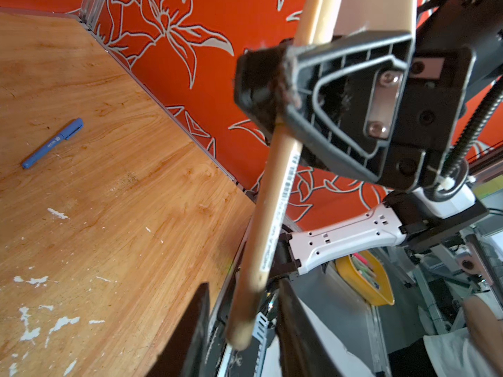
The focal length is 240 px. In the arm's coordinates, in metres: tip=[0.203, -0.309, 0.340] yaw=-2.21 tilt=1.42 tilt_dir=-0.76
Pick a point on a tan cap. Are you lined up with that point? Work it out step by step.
Tan cap: pixel (320, 5)
Spot straight below the gripper: (240, 295)
Offset right in the picture: about -0.032 m (as if seen from straight overhead; perspective puts the point's pixel right of the landing spot)
Offset up in the picture: about 0.048 m
Picture right, in the arm's axes = (cos(yaw), sin(yaw)) = (cos(-2.21), sin(-2.21)) = (-0.597, -0.803)
Picture up, in the arm's axes = (-sin(yaw), cos(yaw)) = (0.803, -0.597)
Move = offset right * picture right + offset up * picture up = -0.032 * (-0.597, -0.803) + 0.048 * (0.803, -0.597) = (0.058, -0.003) m
New position = tip + move = (0.203, -0.309) + (0.058, -0.003) = (0.261, -0.312) m
Distance to move = sqrt(0.058^2 + (-0.003)^2) = 0.058 m
Lined up (within 0.02 m)? 0.058 >= 0.02, so no
